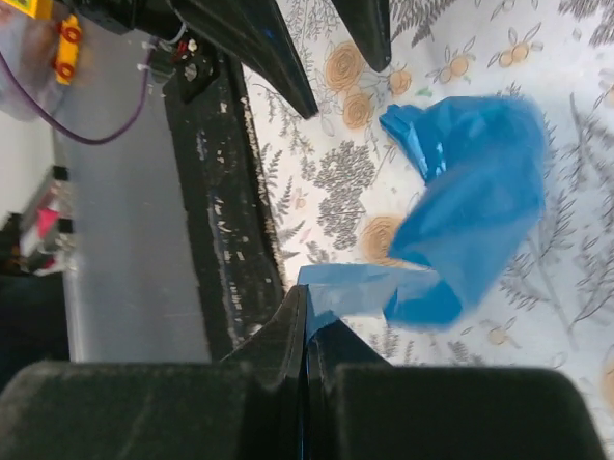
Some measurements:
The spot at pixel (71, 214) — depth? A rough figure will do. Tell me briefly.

I'd say 77 cm.

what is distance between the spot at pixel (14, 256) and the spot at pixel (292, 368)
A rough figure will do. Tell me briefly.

The distance is about 106 cm.

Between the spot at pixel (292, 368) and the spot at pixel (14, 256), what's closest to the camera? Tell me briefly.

The spot at pixel (292, 368) sits closer.

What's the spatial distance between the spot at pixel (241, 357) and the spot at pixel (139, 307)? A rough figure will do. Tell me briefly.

My estimate is 54 cm.

